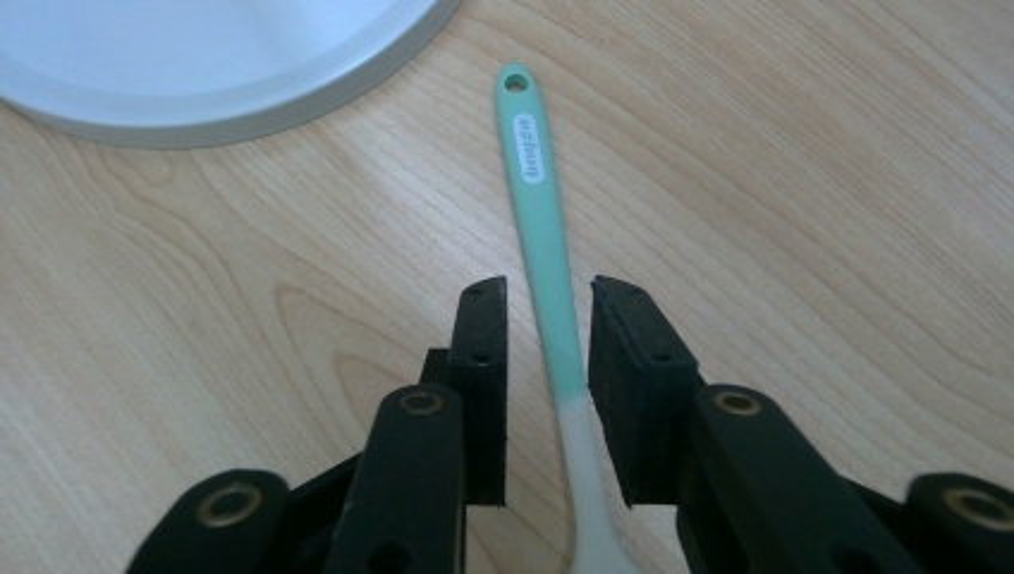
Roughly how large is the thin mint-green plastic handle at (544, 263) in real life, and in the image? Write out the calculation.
Actual size ≈ 10.9 cm
Edge pixels: (514, 63), (566, 401)
Apparent size = √((566 - 514)² + (401 - 63)²) = 342 px
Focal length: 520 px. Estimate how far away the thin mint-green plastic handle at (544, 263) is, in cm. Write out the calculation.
Depth = focal length × actual size / apparent size = 520 × 10.9 / 342 = 16.6 cm
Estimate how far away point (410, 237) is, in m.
0.16
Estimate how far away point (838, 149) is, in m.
0.17
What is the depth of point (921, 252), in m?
0.16
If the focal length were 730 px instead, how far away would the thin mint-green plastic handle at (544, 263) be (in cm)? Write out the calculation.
Depth = focal length × actual size / apparent size = 730 × 10.9 / 342 = 23.3 cm
